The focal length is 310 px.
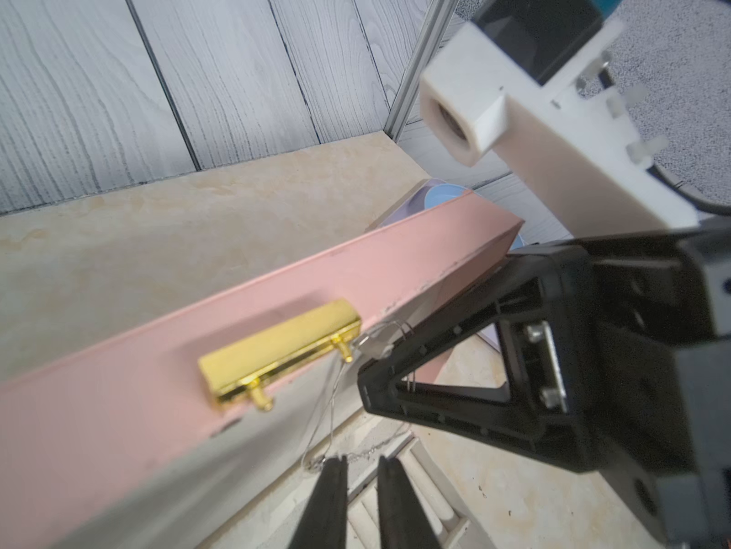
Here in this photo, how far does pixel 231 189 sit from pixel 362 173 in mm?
233

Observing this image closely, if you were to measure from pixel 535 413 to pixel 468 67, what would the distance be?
0.320 feet

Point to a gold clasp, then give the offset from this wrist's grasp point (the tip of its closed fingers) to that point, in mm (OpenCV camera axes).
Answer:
[279, 354], offset (-13, -40, -34)

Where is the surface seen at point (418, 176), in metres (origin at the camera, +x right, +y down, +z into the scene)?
(0.103, -0.177, 0.617)

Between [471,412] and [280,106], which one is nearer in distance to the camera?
[471,412]

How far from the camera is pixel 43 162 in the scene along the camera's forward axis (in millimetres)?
276

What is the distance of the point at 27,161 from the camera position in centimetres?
26.7

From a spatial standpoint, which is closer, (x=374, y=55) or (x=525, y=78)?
(x=525, y=78)

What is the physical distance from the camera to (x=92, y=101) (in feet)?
0.92

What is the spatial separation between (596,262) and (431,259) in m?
0.04

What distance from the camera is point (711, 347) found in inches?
2.48

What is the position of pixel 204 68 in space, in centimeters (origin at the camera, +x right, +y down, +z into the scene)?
(-17.8, -21.0, 33.8)

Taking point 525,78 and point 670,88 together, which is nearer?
point 525,78

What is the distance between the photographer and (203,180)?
39.5 cm

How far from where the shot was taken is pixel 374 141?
63.0 cm

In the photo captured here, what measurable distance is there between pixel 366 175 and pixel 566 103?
473 mm

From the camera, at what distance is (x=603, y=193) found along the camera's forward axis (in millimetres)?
96

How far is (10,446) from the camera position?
0.04 m

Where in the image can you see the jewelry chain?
(332, 408)
